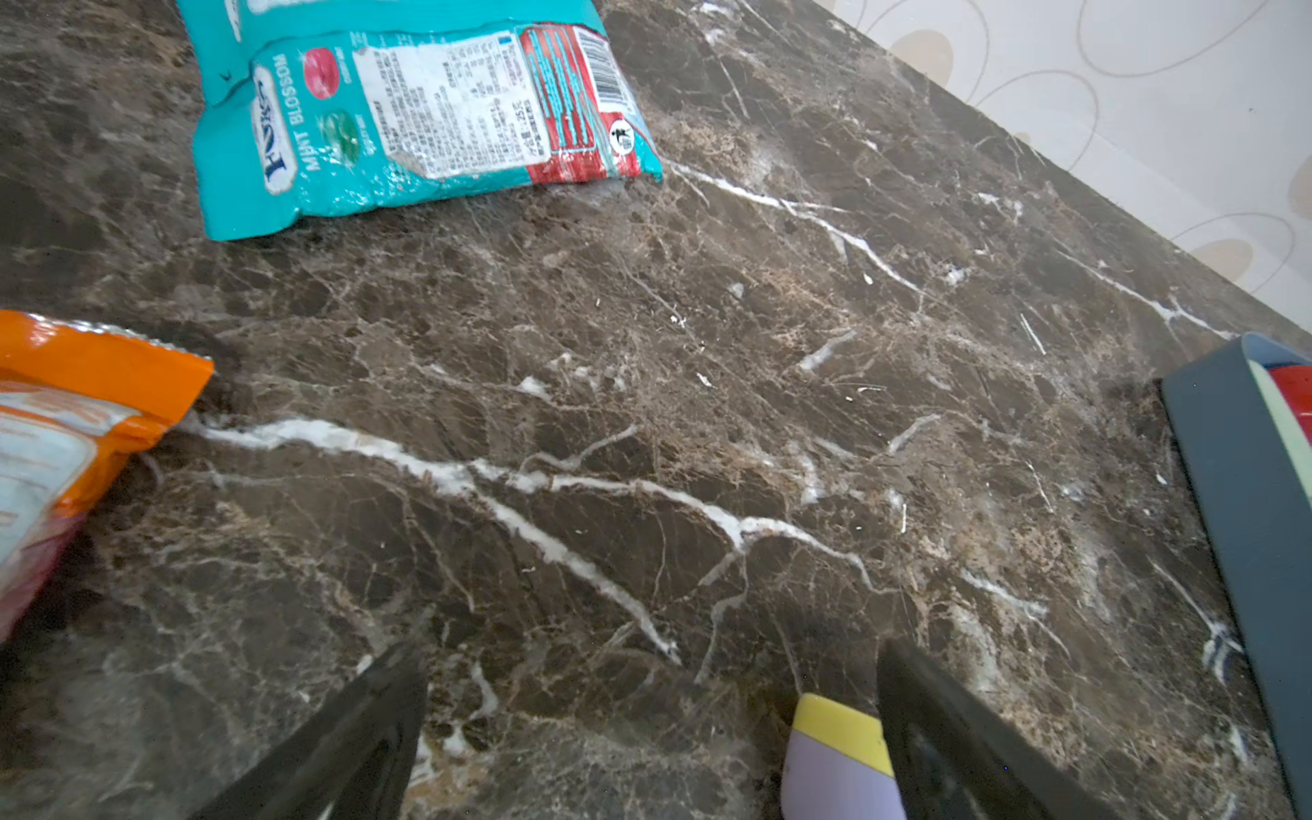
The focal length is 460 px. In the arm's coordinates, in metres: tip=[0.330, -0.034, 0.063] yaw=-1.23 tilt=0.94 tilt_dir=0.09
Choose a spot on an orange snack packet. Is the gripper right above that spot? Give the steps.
Orange snack packet: at (106, 365)
Going straight down, the gripper lands at: (594, 657)
Gap right in the image ≈ -0.134 m
Gap up in the image ≈ 0.065 m
Image right, in the arm's axes = (cos(yaw), sin(yaw)) = (cos(-1.23), sin(-1.23)) = (0.334, -0.942)
Image up, in the arm's axes = (-sin(yaw), cos(yaw)) = (0.942, 0.334)
Move = gap right × image right + gap up × image up = -0.134 × (0.334, -0.942) + 0.065 × (0.942, 0.334) = (0.016, 0.148) m
New position = tip + move = (0.330, -0.034) + (0.016, 0.148) = (0.346, 0.114) m
Length of the move = √(0.016² + 0.148²) = 0.149 m
Lined up (within 0.02 m)? 0.149 ≥ 0.02, so no
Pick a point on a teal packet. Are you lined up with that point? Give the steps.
Teal packet: at (389, 109)
Going straight down, the gripper lands at: (594, 657)
Gap right in the image ≈ -0.087 m
Gap up in the image ≈ 0.164 m
Image right, in the arm's axes = (cos(yaw), sin(yaw)) = (cos(-1.23), sin(-1.23)) = (0.334, -0.942)
Image up, in the arm's axes = (-sin(yaw), cos(yaw)) = (0.942, 0.334)
Move = gap right × image right + gap up × image up = -0.087 × (0.334, -0.942) + 0.164 × (0.942, 0.334) = (0.125, 0.137) m
New position = tip + move = (0.330, -0.034) + (0.125, 0.137) = (0.455, 0.103) m
Length of the move = √(0.125² + 0.137²) = 0.185 m
Lined up (within 0.02 m)? 0.185 ≥ 0.02, so no
